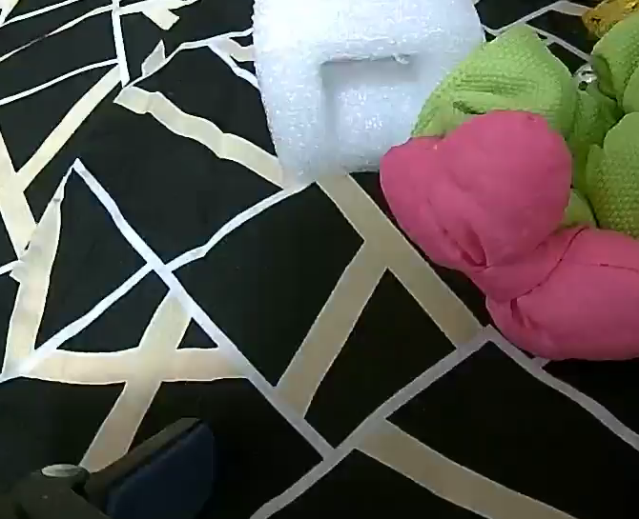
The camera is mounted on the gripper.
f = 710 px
Ranking the surface at (49, 447) and the surface at (527, 306) by depth, the farther comes out as the surface at (49, 447).
The surface at (518, 35) sits one hundred forty-four millimetres from the camera.
The z-distance from the camera to the surface at (64, 55) is two hundred seventy-two millimetres.
